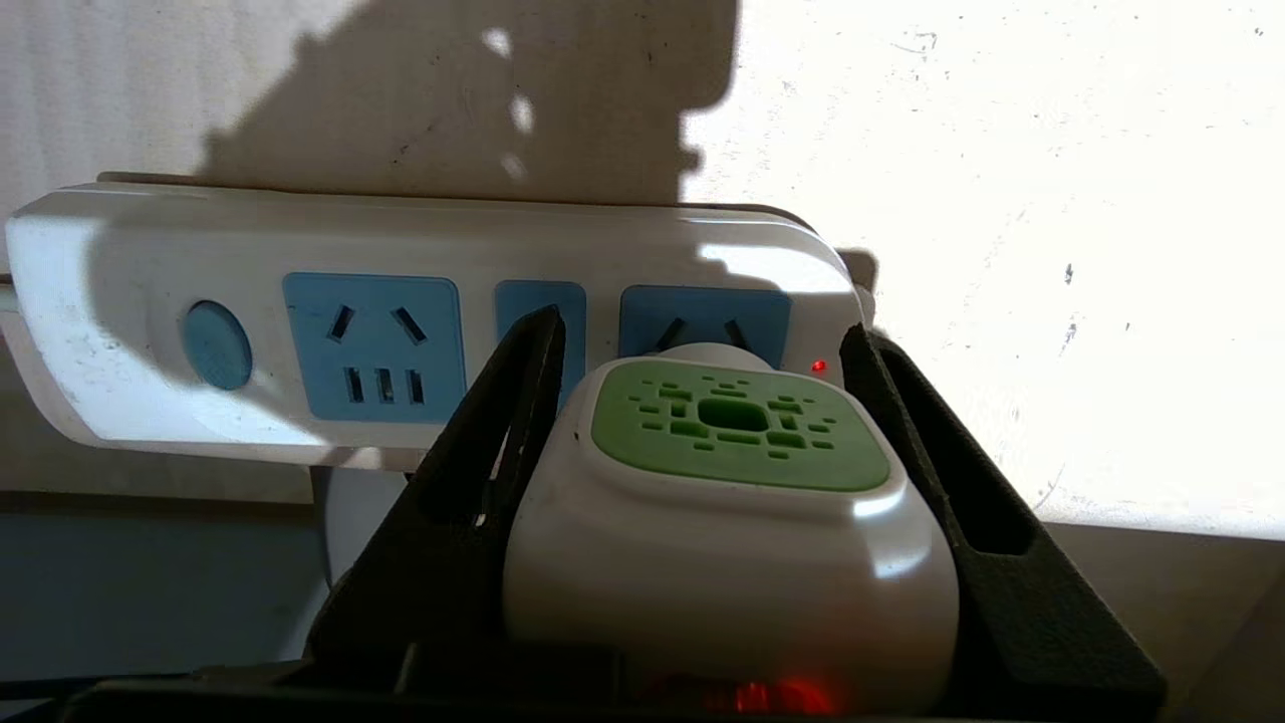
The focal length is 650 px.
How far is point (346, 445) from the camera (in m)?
0.149
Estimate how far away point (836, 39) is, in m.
0.130
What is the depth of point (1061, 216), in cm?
14.8
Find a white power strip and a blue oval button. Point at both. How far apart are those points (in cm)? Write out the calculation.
White power strip: pixel (185, 282), depth: about 12.9 cm
Blue oval button: pixel (216, 344), depth: about 13.5 cm
Gap in the image plane: about 1.2 cm
Depth gap = 13.5 - 12.9 = 0.6 cm
Straight-line distance = sqrt(gap in the image plane^2 + depth gap^2) = sqrt(1.2^2 + 0.6^2) = 1.3 cm
